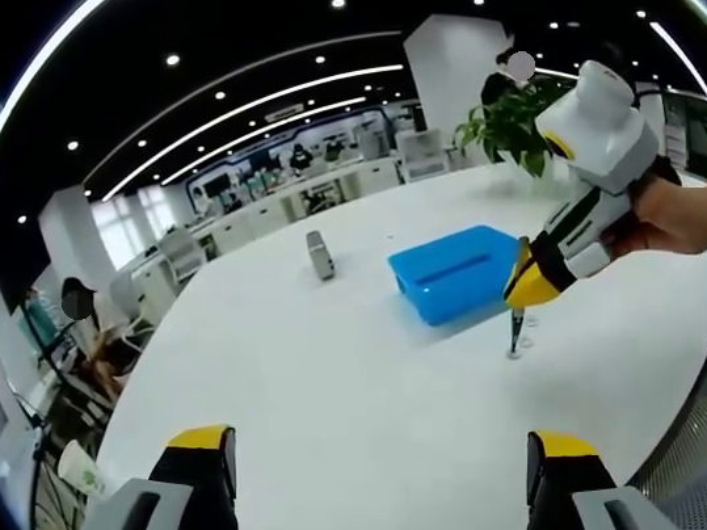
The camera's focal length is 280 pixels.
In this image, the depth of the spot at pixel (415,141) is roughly 2.7 m.
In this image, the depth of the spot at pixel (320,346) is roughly 0.3 m.
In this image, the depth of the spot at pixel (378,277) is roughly 0.5 m.
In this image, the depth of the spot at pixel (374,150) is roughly 3.2 m.
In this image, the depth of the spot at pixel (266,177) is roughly 4.9 m.
